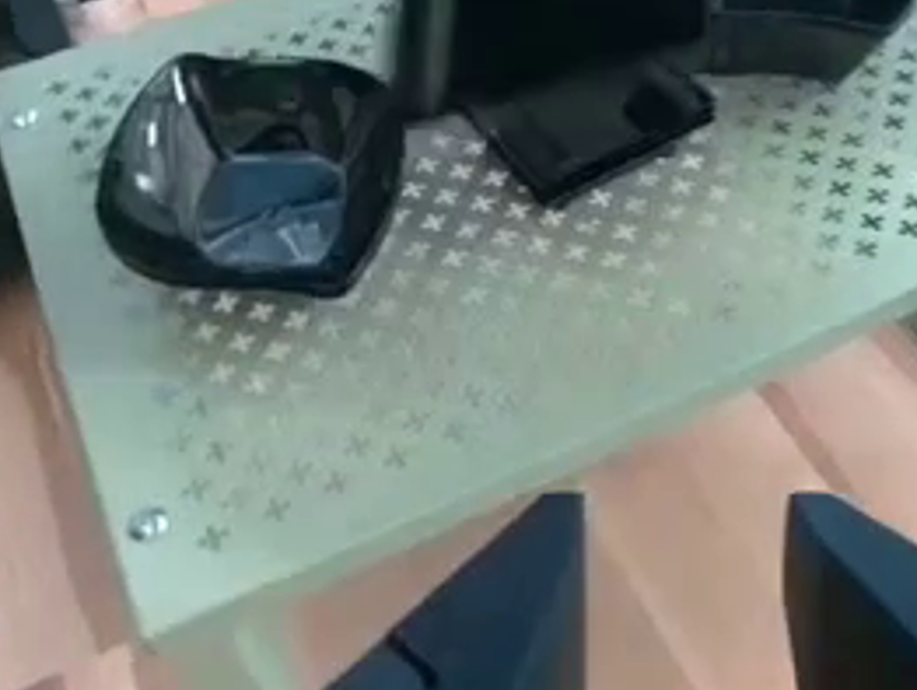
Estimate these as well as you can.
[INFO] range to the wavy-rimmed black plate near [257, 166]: 32.7 centimetres
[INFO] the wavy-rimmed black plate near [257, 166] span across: 8.2 centimetres
